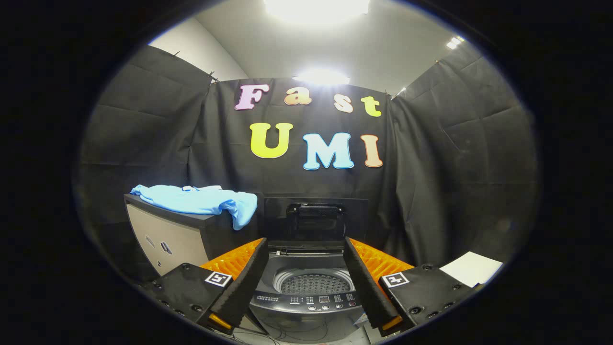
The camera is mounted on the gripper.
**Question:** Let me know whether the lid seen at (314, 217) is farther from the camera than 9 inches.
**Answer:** yes

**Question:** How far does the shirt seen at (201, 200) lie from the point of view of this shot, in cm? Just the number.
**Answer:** 29.6

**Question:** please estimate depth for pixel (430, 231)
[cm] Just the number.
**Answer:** 71.3

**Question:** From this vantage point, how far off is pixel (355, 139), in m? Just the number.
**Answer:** 1.141

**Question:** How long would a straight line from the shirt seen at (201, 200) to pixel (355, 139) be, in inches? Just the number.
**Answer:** 43.9

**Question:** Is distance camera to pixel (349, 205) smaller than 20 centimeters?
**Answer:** no

